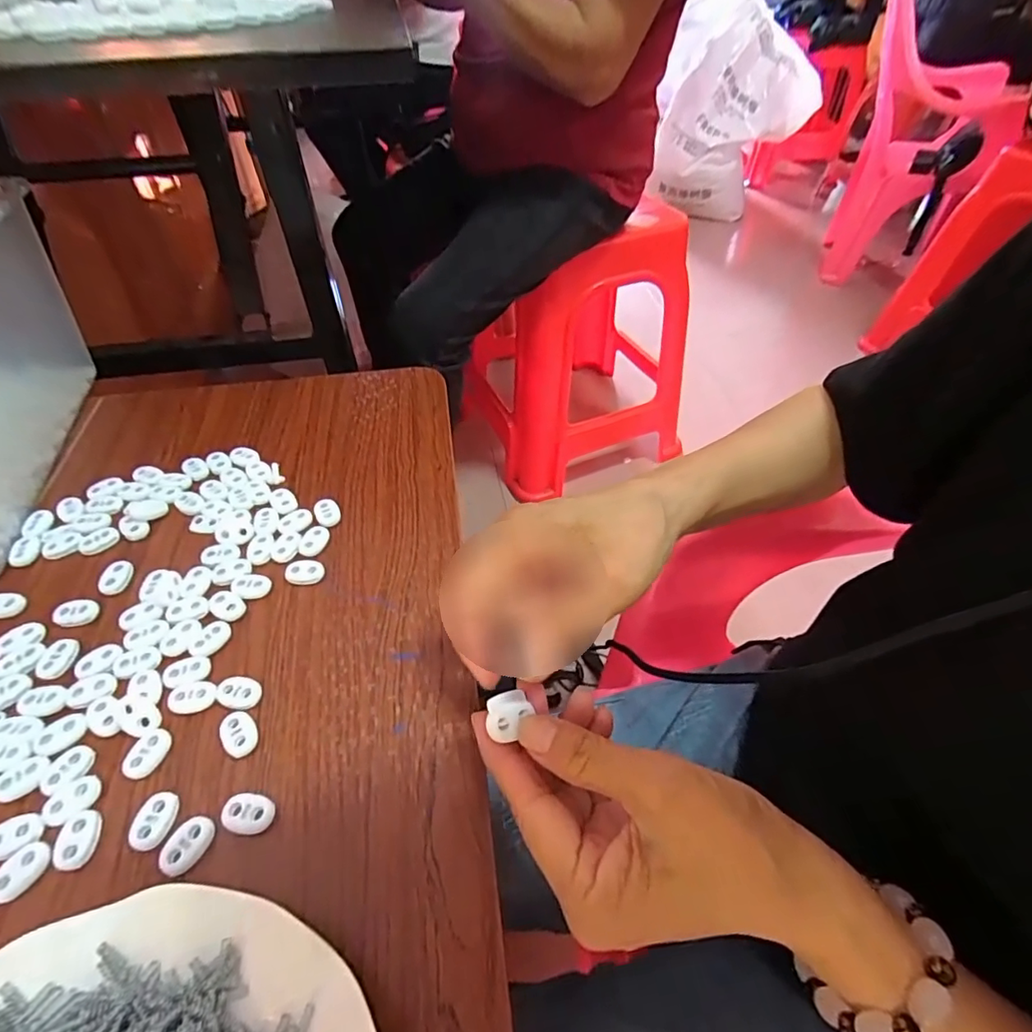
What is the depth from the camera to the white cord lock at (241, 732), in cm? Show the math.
Opposite edges: (238, 711), (238, 759)
True span across the line of sight ≈ 2.4 cm
Span in the image = 759 − 711 = 48 px
Focal length ≈ 540 px
Depth = focal length × true span ÷ span in the image = 540 × 2.4 ÷ 48 = 27.0 cm
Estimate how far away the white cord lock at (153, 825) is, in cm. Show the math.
Opposite edges: (171, 792), (136, 851)
True span across the line of sight ≈ 3.0 cm
Span in the image = √((171 − 136)² + (851 − 792)²) = 69 px
Depth = focal length × true span ÷ span in the image = 540 × 3.0 ÷ 69 = 23.5 cm
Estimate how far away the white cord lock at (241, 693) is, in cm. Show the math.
Opposite edges: (215, 693), (262, 693)
True span across the line of sight ≈ 2.4 cm
Span in the image = 262 − 215 = 47 px
Depth = focal length × true span ÷ span in the image = 540 × 2.4 ÷ 47 = 27.6 cm
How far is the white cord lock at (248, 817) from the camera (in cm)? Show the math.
Opposite edges: (220, 814), (276, 814)
True span across the line of sight ≈ 2.4 cm
Span in the image = 276 − 220 = 56 px
Depth = focal length × true span ÷ span in the image = 540 × 2.4 ÷ 56 = 23.1 cm
